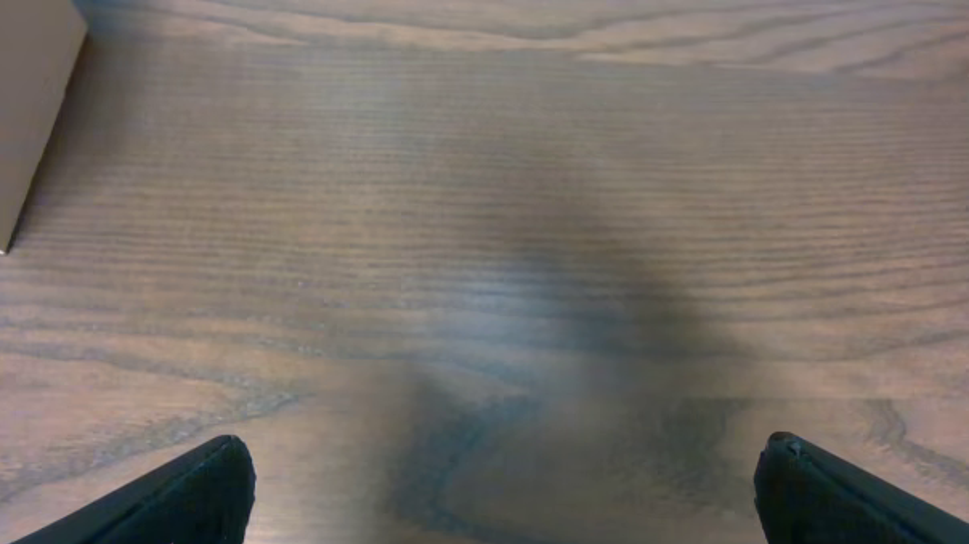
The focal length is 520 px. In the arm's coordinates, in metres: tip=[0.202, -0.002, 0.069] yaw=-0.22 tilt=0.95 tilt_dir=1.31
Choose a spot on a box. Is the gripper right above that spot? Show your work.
Box: pixel (39, 29)
Where the gripper would land: (482, 523)
Error right in the picture ≈ -0.199 m
Error up in the picture ≈ 0.190 m
Picture right, in the arm's axes = (cos(yaw), sin(yaw)) = (cos(-0.22), sin(-0.22)) = (0.976, -0.218)
Picture up, in the arm's axes = (-sin(yaw), cos(yaw)) = (0.218, 0.976)
Move = error right * picture right + error up * picture up = -0.199 * (0.976, -0.218) + 0.190 * (0.218, 0.976) = (-0.153, 0.229) m
Target = tip + move = (0.202, -0.002) + (-0.153, 0.229) = (0.049, 0.227) m
Length of the move = sqrt((-0.153)^2 + 0.229^2) = 0.275 m
Lined up (within 0.02 m)? 0.275 >= 0.02, so no
